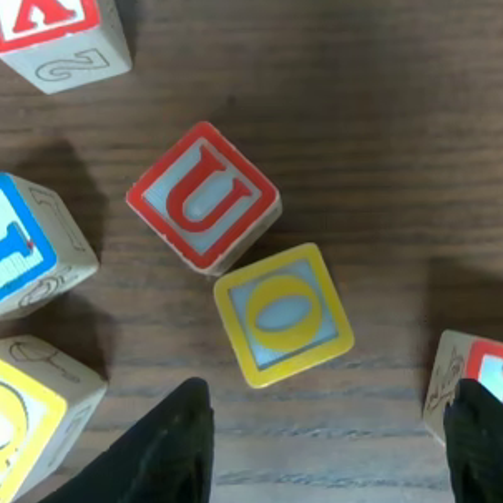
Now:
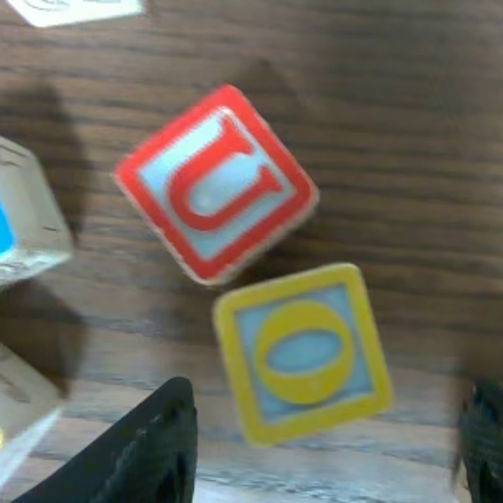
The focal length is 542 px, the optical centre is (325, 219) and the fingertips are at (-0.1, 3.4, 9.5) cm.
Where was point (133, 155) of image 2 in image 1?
[137, 183]
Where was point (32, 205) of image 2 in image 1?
[64, 231]
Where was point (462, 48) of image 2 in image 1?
[387, 66]
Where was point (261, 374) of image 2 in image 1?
[253, 334]
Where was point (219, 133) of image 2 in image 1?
[200, 158]
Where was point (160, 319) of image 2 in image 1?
[173, 311]
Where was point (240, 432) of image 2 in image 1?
[243, 378]
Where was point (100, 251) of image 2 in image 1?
[119, 263]
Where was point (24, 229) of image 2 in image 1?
[61, 250]
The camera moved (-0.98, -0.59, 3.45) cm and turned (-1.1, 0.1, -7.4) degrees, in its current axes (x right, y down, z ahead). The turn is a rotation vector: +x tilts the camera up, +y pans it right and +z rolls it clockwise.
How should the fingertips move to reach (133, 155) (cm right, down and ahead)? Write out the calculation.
In image 1: (137, 183)
Lens distortion: small
Corrected for the turn = (137, 183) rotated by (1.1, -0.1, 7.4) degrees = (142, 148)
Parallax in x = 142 - 133 = 9 px, too small to triangulate
Estimated depth ≈ 10.5 cm
Right of the camera = (x - centre x) · depth / focal length = (133 - 325) · 10.5 / 542 = -3.7 cm
Down from the camera = (y - centre y) · depth / focal length = (155 - 219) · 10.5 / 542 = -1.2 cm
Offset = (right, down, depth) - fingertips = (-3.7, -1.2, 10.5) - (-0.1, 3.4, 9.5) = (-3.6, -4.6, 1.0) cm
Between the fingers? no
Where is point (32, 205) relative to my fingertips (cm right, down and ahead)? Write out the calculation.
In image 1: (64, 231)
Lens distortion: small
Corrected for the turn = (64, 231) rotated by (1.1, -0.1, 7.4) degrees = (64, 187)
Parallax in x = 64 - 32 = 32 px
Pixels from centre = 64 - 325 = -261 px
Depth = (focal length · move right - pixels from centre · move ahead) / parallax = (542 · (-0.98) - (-261) · 3.45) / 32 = (-531.16 - (-900.45)) / 32 = 369.29 / 32 = 11.5 cm
Right of the camera = (x - centre x) · depth / focal length = (32 - 325) · 11.5 / 542 = -6.2 cm
Down from the camera = (y - centre y) · depth / focal length = (205 - 219) · 11.5 / 542 = -0.3 cm
Offset = (right, down, depth) - fingertips = (-6.2, -0.3, 11.5) - (-0.1, 3.4, 9.5) = (-6.1, -3.7, 2.0) cm
Between the fingers? no
